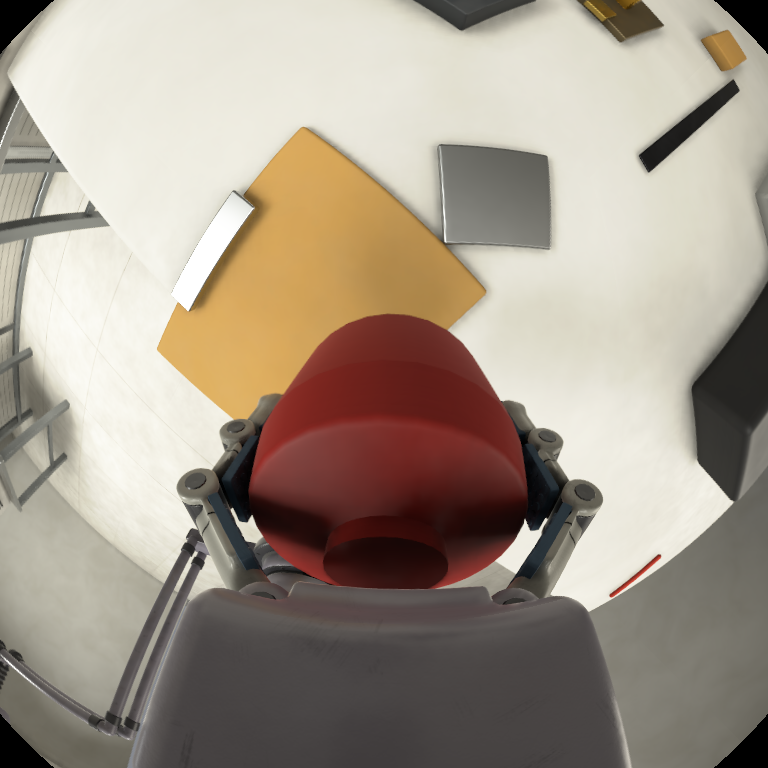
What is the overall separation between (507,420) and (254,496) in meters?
0.081

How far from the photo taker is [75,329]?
3.798ft

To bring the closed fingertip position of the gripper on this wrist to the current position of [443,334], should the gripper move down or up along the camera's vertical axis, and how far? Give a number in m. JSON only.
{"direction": "up", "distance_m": 0.039}

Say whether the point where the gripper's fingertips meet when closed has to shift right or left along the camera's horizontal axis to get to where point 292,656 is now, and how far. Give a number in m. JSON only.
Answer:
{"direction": "left", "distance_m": 0.017}

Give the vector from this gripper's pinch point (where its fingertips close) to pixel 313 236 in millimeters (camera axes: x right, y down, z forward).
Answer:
(-62, -141, 90)

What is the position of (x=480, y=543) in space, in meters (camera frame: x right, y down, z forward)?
(0.030, 0.050, 0.084)

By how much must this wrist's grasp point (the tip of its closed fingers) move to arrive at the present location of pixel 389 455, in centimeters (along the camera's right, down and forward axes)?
(-0.2, -0.1, -6.9)

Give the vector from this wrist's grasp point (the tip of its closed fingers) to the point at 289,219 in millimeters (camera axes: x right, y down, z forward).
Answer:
(-83, -156, 84)

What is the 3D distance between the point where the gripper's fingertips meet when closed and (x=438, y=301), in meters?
0.148

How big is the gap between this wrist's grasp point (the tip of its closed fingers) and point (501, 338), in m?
0.179

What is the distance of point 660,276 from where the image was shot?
225 mm

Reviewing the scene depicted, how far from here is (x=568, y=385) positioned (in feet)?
0.944

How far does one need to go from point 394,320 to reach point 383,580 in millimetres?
99

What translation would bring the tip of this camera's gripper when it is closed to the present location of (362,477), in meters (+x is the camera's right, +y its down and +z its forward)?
(-0.009, 0.005, -0.067)

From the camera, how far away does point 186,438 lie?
56.37 inches

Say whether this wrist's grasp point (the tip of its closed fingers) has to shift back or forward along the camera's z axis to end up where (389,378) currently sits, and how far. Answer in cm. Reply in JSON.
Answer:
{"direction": "back", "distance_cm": 6.0}

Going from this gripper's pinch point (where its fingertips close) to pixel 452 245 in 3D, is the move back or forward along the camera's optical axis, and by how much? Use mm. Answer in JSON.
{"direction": "forward", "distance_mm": 97}

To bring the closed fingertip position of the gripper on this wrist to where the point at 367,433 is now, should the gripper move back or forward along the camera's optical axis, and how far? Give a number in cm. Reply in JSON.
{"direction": "back", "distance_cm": 7.0}

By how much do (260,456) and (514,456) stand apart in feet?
0.232

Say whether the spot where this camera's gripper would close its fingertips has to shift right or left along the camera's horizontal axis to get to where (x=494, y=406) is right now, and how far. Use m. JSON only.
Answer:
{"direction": "right", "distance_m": 0.029}
